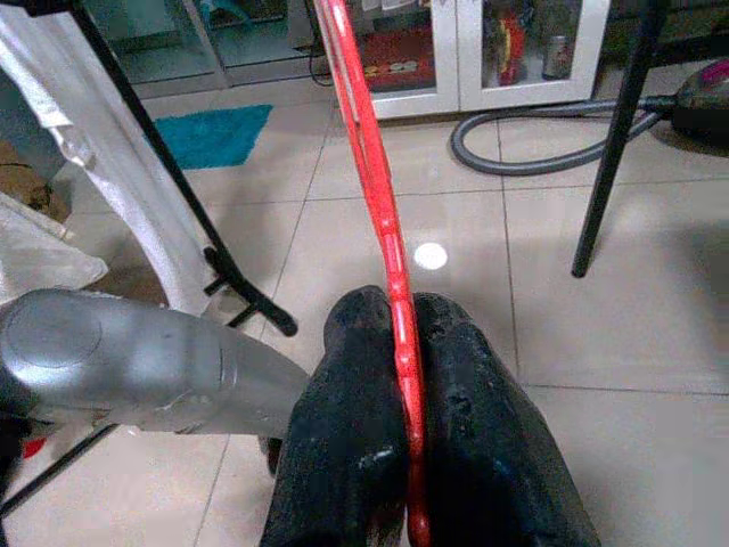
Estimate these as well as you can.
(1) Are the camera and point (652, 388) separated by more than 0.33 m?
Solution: Yes
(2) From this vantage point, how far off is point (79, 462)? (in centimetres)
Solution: 90.3 cm
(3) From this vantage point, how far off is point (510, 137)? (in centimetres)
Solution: 126.4 cm
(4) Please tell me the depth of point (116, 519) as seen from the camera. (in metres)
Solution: 0.814 m
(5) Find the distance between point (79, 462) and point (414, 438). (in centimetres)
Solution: 107.4 cm
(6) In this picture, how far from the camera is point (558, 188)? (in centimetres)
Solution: 109.3 cm
